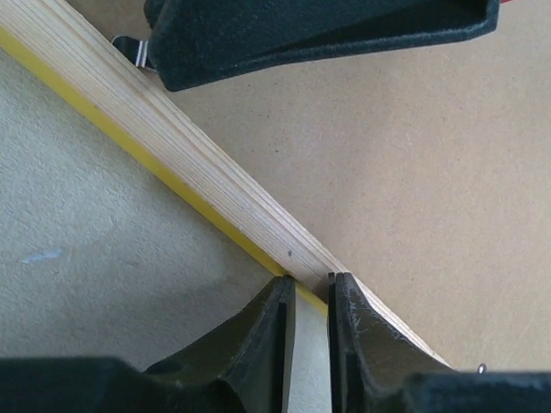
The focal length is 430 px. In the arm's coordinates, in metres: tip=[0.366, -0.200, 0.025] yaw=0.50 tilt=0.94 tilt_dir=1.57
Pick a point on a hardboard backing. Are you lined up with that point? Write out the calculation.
Hardboard backing: at (461, 158)
Where the gripper would land if lowered straight down: (310, 283)
Error right in the image ≈ 0.088 m
Error up in the image ≈ 0.049 m
Image right, in the arm's axes = (cos(yaw), sin(yaw)) = (cos(0.50), sin(0.50)) = (0.878, 0.479)
Image up, in the arm's axes = (-sin(yaw), cos(yaw)) = (-0.479, 0.878)
Move = error right × image right + error up × image up = 0.088 × (0.878, 0.479) + 0.049 × (-0.479, 0.878) = (0.054, 0.085) m
New position = tip + move = (0.366, -0.200) + (0.054, 0.085) = (0.420, -0.115) m
Distance to move = √(0.054² + 0.085²) = 0.101 m
Lined up (within 0.02 m)? 0.101 ≥ 0.02, so no
